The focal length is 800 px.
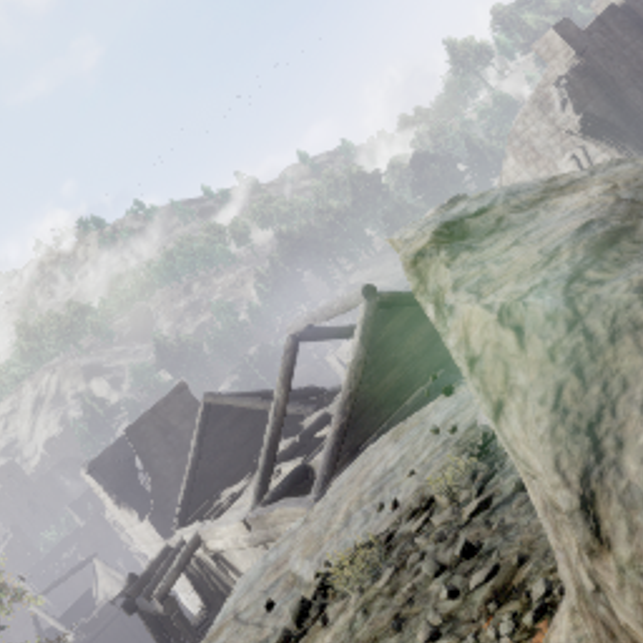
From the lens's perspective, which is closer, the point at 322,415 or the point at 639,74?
the point at 322,415

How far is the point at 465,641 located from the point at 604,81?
35.5m

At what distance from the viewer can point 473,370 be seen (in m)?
1.72

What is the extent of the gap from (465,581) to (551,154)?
37.8 meters

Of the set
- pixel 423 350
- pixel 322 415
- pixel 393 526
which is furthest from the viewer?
pixel 322 415

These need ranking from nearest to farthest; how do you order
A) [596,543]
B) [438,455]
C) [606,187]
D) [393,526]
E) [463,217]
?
[596,543] < [606,187] < [463,217] < [393,526] < [438,455]

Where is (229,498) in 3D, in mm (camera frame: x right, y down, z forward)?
(-3196, 5905, 26790)

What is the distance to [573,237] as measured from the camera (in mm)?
1837

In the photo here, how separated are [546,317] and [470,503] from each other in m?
3.00

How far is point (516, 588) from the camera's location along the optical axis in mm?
3457

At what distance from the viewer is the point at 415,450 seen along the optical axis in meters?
6.55

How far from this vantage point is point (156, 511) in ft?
127

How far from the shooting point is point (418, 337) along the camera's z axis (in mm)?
20369

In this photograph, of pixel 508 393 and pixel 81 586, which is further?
pixel 81 586

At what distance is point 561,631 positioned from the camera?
255cm

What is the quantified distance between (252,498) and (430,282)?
819 inches

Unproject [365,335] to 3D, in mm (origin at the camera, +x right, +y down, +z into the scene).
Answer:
(918, 322, 19458)

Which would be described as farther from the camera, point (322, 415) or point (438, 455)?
point (322, 415)

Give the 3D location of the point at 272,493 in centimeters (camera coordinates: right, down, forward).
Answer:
(-147, 471, 2215)

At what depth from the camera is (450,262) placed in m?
2.17

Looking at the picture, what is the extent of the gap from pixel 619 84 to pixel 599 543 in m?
37.4

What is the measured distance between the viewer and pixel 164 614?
82.1ft

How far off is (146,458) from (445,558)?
36830mm
